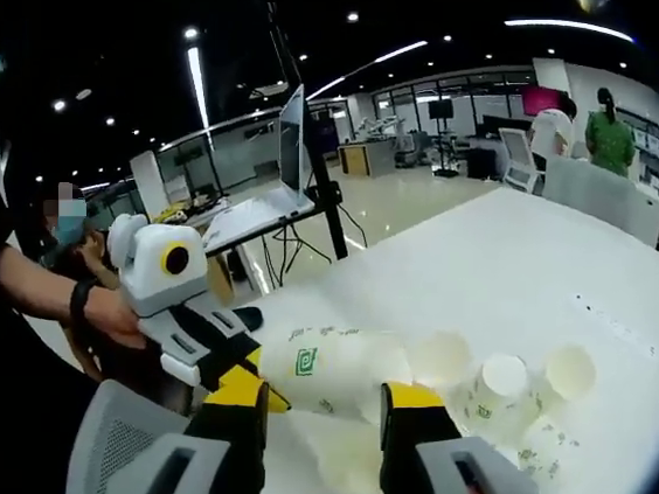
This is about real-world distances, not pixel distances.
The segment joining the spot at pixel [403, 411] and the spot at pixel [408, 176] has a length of 4.47m.
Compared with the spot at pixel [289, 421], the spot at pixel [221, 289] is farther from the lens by 1.48m.
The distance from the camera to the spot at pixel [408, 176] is 4.12m.
